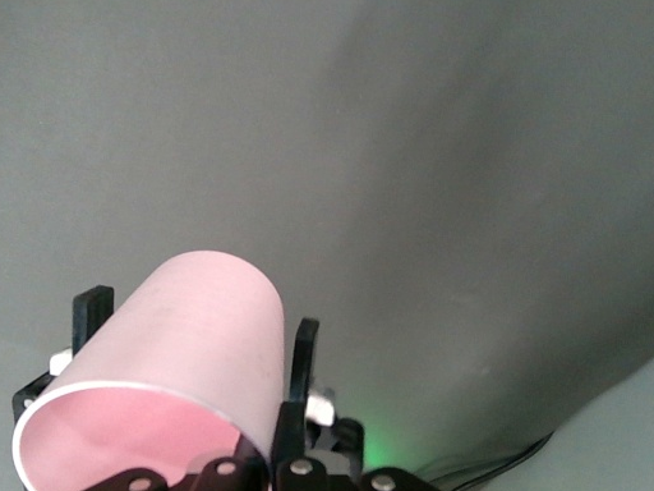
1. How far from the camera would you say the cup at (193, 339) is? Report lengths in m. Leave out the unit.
0.144
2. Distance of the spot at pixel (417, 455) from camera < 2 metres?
Yes.
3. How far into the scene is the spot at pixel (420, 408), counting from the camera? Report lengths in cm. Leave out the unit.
75.8
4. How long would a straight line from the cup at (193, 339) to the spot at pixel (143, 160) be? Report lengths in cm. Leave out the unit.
41.6
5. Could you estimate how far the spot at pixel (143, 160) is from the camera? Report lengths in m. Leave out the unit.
0.513
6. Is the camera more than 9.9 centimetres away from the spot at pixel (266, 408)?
Yes.
